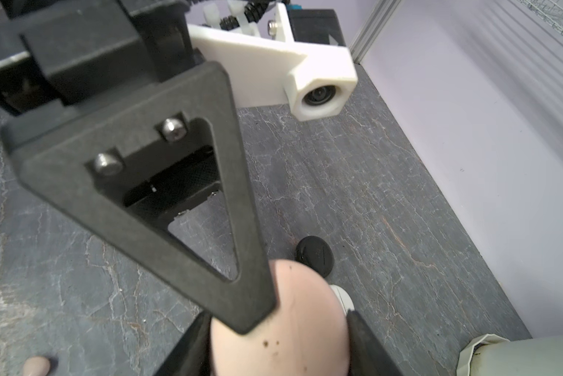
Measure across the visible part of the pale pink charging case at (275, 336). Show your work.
Physical size ≈ 4.5 cm
Opposite edges: (211, 336), (348, 336)
Size in pixels = 348 - 211 = 137 px
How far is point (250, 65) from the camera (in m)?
0.10
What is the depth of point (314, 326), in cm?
8.0
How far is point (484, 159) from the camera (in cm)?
46.8
